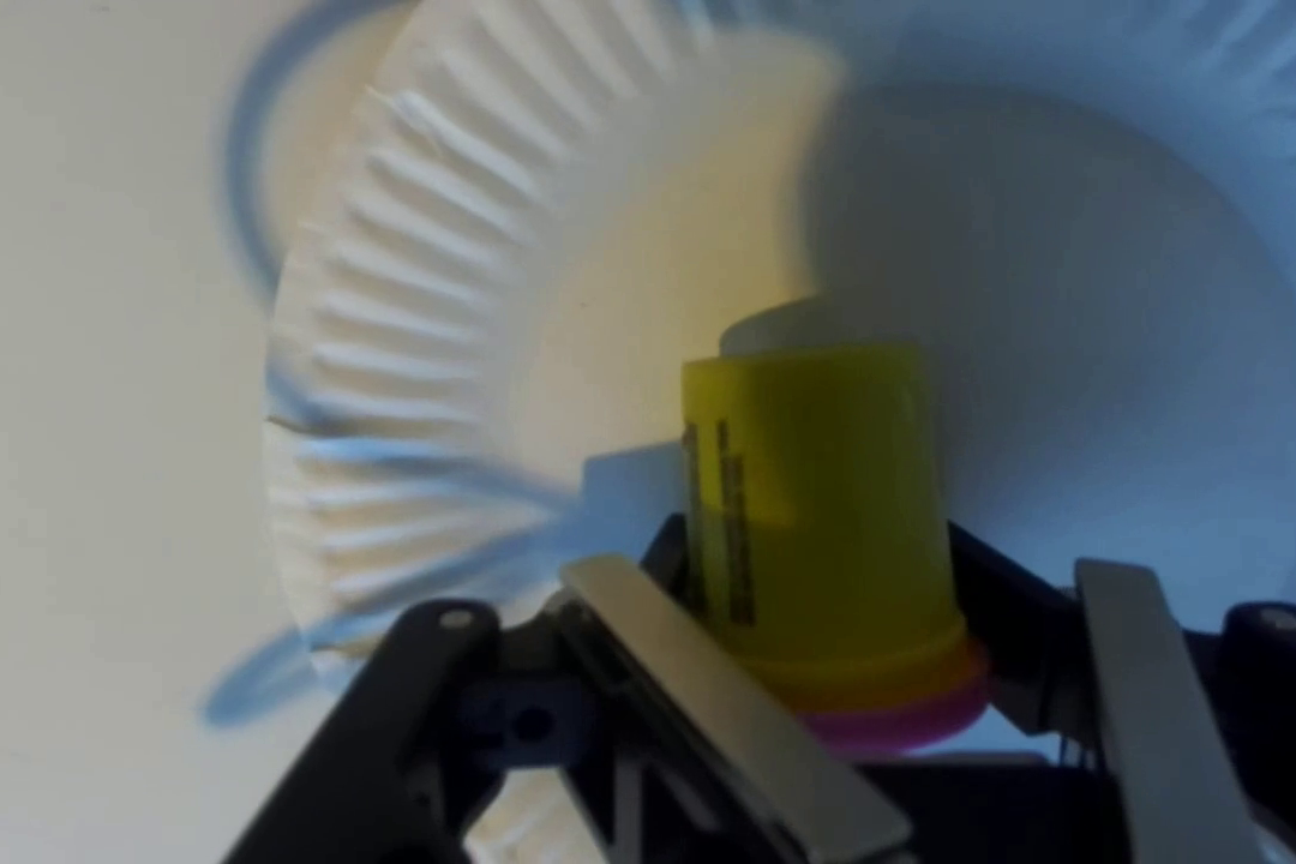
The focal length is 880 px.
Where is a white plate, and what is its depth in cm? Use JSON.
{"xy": [634, 169], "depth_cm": 14.4}
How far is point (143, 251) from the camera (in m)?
0.16
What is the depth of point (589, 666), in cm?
10.8
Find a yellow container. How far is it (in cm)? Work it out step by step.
Location: (820, 598)
Endpoints: (780, 353), (849, 711)
Size in the image = sqrt((849 - 780)^2 + (711 - 353)^2) = 365 px
Actual size: about 5.0 cm
Depth = focal length * actual size / size in the image = 880 * 5.0 / 365 = 12.1 cm
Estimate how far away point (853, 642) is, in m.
0.12
